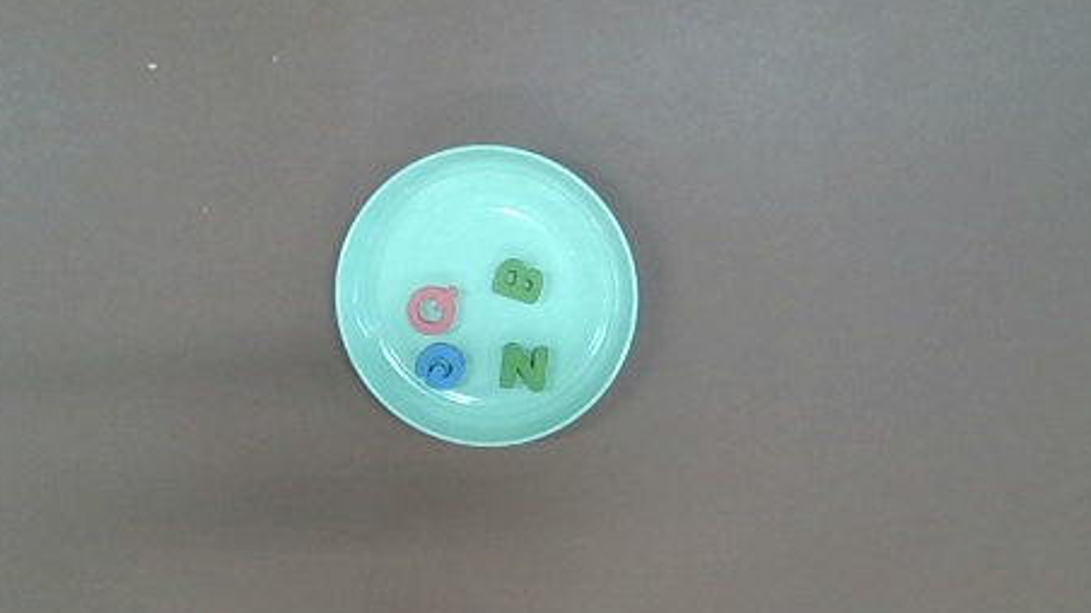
i want the blue blob near [442, 363] where the green plate near [486, 290] is. how far left/right, up/down and forward/back in camera terms?
A: 3 cm left, 5 cm up, 1 cm back
B: 3 cm left, 5 cm down, 1 cm back
C: 3 cm right, 5 cm up, 1 cm back
D: 3 cm right, 5 cm down, 1 cm back
Answer: C
Does the green plate near [486, 290] exceed the width that fits between gripper fingers opened to 10 cm?
A: Yes
B: No
Answer: A
